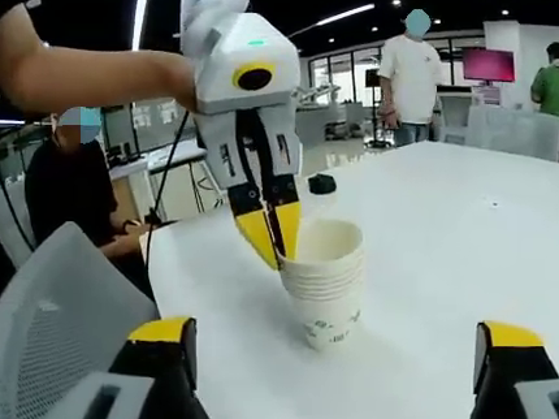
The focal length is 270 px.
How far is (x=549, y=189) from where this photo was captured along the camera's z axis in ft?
1.464

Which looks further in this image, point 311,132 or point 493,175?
point 311,132

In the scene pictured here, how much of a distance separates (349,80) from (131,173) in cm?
486.9

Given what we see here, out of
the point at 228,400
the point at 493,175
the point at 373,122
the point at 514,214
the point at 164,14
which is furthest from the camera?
the point at 373,122

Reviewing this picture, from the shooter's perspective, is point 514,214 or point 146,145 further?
point 146,145

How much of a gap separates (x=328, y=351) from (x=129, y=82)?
13.14 inches

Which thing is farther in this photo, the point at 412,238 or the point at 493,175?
the point at 493,175

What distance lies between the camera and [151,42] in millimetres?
3855

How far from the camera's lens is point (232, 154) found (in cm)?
20.8

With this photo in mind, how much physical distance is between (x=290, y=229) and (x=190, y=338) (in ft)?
0.417

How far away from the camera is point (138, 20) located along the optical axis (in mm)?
2631

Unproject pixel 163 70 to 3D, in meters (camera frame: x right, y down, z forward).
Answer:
(-0.123, -0.132, 0.232)

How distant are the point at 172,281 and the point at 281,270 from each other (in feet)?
0.844

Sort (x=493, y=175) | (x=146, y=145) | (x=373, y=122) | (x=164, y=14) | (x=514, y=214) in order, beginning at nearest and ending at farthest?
(x=514, y=214)
(x=493, y=175)
(x=164, y=14)
(x=373, y=122)
(x=146, y=145)

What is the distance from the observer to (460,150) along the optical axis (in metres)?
0.910

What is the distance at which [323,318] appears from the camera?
0.210m

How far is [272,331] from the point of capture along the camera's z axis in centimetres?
28.1

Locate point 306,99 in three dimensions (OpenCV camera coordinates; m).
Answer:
(0.458, -2.093, 4.934)

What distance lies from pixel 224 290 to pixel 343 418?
233 millimetres

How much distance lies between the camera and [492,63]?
1828 mm

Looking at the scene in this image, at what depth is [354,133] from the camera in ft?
16.103

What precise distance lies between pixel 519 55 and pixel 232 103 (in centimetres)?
485.2

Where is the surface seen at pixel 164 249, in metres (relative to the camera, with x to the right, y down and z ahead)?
(-0.226, 0.078, 0.499)
